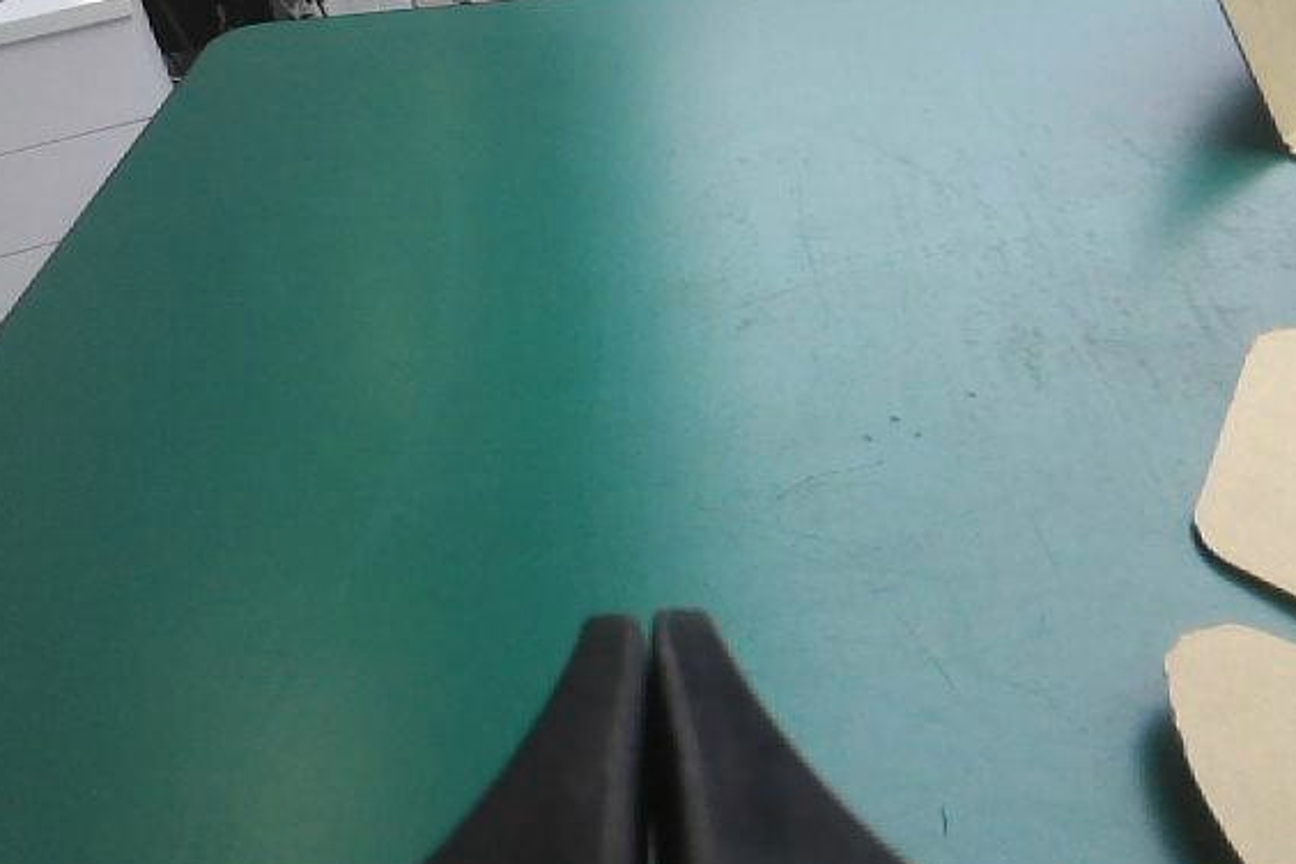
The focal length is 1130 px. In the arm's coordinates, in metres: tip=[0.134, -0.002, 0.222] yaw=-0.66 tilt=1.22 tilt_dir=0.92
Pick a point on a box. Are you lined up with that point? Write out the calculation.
Box: pixel (1290, 479)
Going straight down, the gripper lands: below the picture
Gap right in the picture ≈ 0.185 m
Gap up in the picture ≈ 0.165 m
Picture right, in the arm's axes = (cos(yaw), sin(yaw)) = (cos(-0.66), sin(-0.66)) = (0.790, -0.613)
Picture up, in the arm's axes = (-sin(yaw), cos(yaw)) = (0.613, 0.790)
Move = gap right × picture right + gap up × picture up = 0.185 × (0.790, -0.613) + 0.165 × (0.613, 0.790) = (0.247, 0.017) m
Goal = tip + move = (0.134, -0.002) + (0.247, 0.017) = (0.381, 0.015) m
Length of the move = √(0.247² + 0.017²) = 0.248 m
Lined up (within 0.02 m)? 0.248 ≥ 0.02, so no
